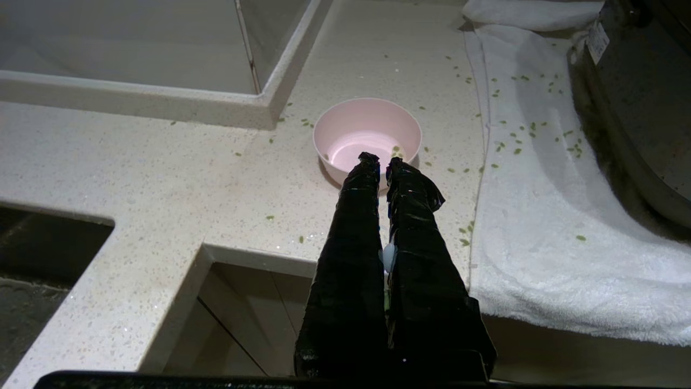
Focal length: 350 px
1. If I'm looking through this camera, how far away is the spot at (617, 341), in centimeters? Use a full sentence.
The spot at (617, 341) lies at roughly 34.7 cm from the camera.
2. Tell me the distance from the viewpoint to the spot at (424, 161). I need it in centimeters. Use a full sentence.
The spot at (424, 161) is at a depth of 43.5 cm.
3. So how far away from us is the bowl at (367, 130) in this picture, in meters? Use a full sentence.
Along the camera's viewing axis, the bowl at (367, 130) is 0.453 m out.
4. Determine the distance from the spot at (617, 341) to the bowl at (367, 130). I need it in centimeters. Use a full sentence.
A string stretched from the spot at (617, 341) to the bowl at (367, 130) would measure 35.5 cm.
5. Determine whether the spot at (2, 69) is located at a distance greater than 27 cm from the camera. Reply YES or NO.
YES
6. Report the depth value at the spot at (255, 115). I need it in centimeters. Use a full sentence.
From the lens, the spot at (255, 115) is about 44.8 cm away.
